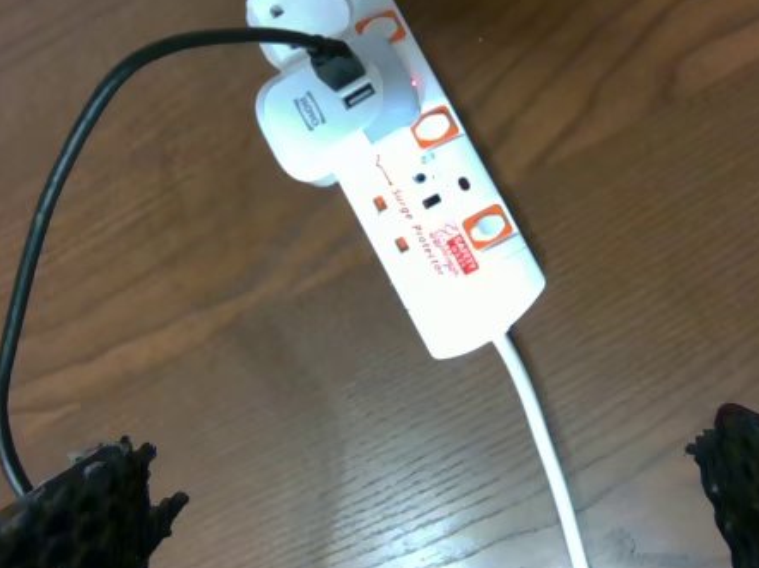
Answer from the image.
Which direction along the image's vertical axis must the gripper shift to point at the white adapter near x=311, y=108? Up.
My fingers vs the white adapter near x=311, y=108: how far apart, left to right? Left: 40 mm.
